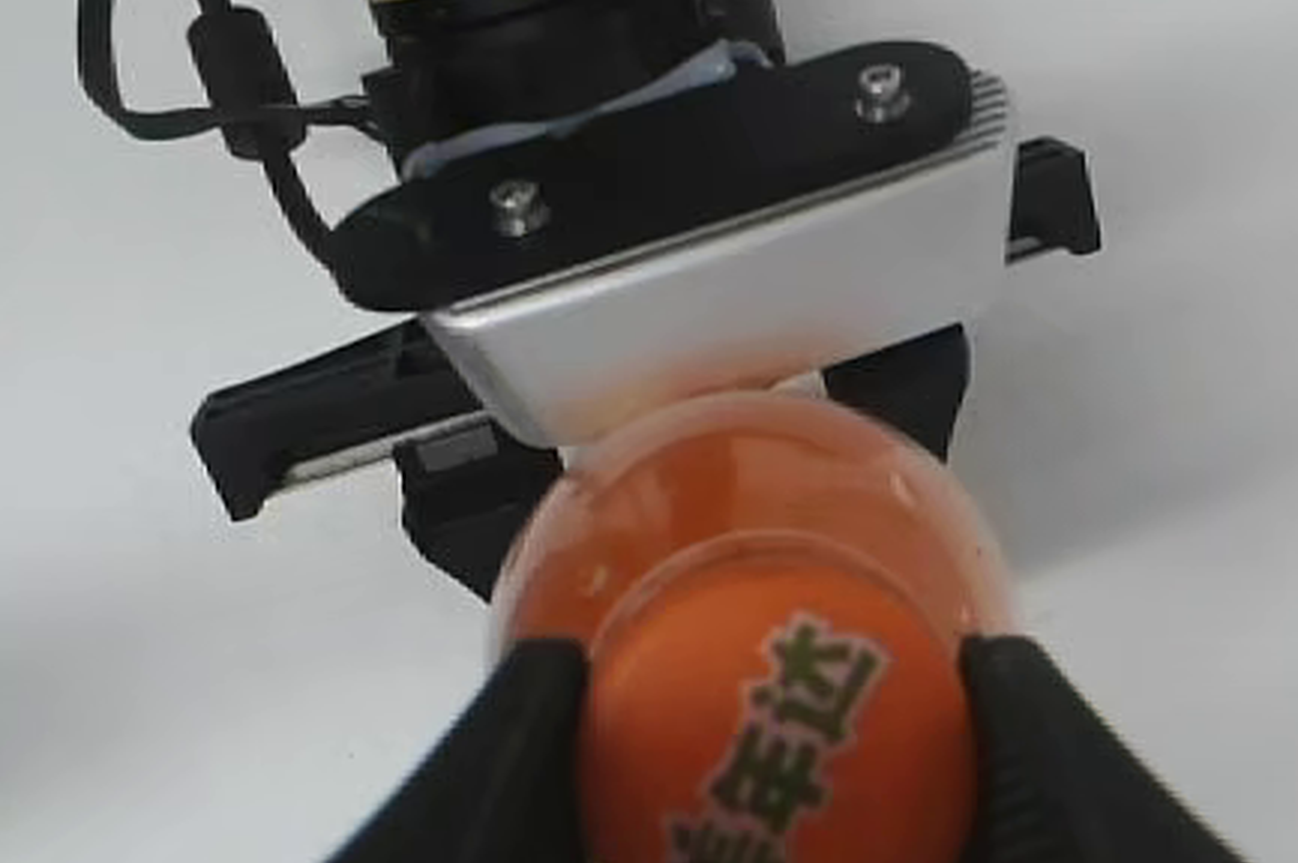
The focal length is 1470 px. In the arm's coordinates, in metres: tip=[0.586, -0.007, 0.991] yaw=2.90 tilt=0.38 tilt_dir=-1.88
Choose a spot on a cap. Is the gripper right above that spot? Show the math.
Cap: pixel (780, 795)
Going straight down, the gripper lands at: (778, 749)
Offset right in the image ≈ -0.001 m
Offset up in the image ≈ 0.001 m
Image right, in the arm's axes = (cos(yaw), sin(yaw)) = (cos(2.90), sin(2.90)) = (-0.971, 0.239)
Image up, in the arm's axes = (-sin(yaw), cos(yaw)) = (-0.239, -0.971)
Move = offset right · image right + offset up · image up = -0.001 · (-0.971, 0.239) + 0.001 · (-0.239, -0.971) = (0.001, -0.001) m
Goal = tip + move = (0.586, -0.007) + (0.001, -0.001) = (0.587, -0.008) m
Distance to move = √(0.001² + (-0.001)²) = 0.001 m
Lined up (within 0.02 m)? 0.001 < 0.02, so yes
